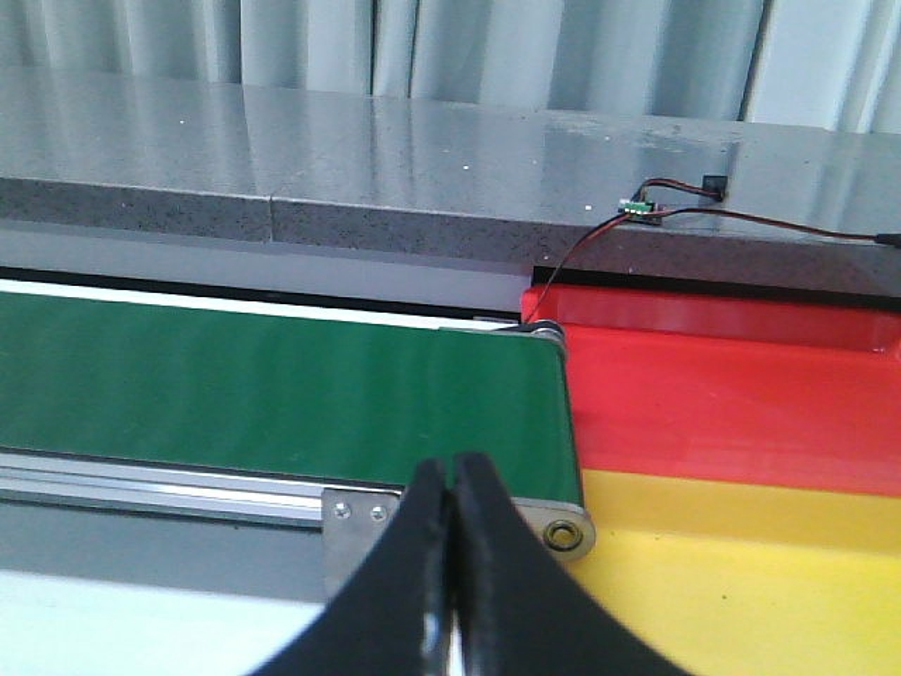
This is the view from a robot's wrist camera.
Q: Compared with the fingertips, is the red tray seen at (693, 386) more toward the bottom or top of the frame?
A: Top.
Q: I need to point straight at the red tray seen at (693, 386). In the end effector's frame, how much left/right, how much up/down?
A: Right 17.6 centimetres, down 15.4 centimetres.
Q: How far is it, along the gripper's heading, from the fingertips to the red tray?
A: 36.7 centimetres.
